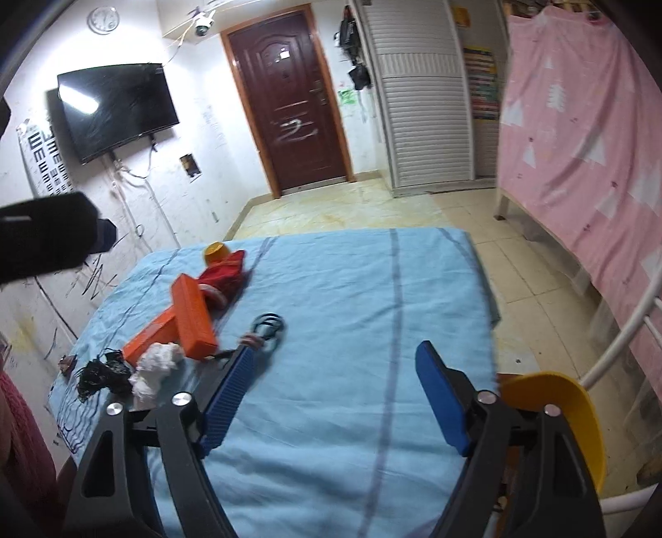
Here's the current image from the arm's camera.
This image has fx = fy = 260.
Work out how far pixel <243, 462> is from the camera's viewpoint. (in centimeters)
12.7 centimeters
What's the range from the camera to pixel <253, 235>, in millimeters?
2100 millimeters
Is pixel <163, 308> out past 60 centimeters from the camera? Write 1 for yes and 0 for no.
0
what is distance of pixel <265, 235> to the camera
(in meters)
2.046 meters
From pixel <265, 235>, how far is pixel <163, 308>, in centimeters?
184.7 centimeters
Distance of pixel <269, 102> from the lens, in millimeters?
1985 millimeters
